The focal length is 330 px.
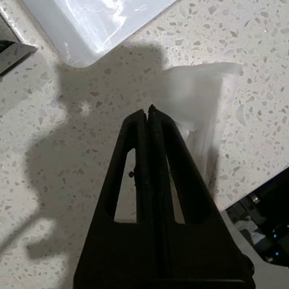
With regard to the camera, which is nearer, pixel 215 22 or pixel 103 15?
pixel 215 22

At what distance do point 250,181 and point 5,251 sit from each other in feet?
0.568

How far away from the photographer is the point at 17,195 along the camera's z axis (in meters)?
0.215

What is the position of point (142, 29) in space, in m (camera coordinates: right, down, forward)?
(-0.002, -0.071, 0.200)

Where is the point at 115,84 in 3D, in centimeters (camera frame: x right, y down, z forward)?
(-1.9, -3.8, 20.6)

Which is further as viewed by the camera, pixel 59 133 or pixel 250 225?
pixel 250 225

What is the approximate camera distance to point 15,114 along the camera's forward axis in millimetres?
206

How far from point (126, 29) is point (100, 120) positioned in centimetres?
14.3

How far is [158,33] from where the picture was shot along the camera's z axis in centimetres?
20.1

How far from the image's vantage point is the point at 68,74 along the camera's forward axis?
20.3 cm

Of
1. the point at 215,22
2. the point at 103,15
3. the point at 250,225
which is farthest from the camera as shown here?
the point at 250,225

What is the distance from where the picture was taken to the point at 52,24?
0.228 m

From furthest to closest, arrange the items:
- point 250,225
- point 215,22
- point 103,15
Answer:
point 250,225
point 103,15
point 215,22

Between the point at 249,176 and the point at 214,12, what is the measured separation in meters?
0.107

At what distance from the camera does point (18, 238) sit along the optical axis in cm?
22.1

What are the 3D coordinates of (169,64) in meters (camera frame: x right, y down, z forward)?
(0.015, -0.050, 0.205)

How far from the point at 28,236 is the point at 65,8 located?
0.204 metres

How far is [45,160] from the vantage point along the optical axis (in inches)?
8.35

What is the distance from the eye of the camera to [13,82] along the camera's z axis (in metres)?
0.202

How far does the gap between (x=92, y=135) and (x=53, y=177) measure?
0.039 m

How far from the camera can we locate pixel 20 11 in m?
0.196
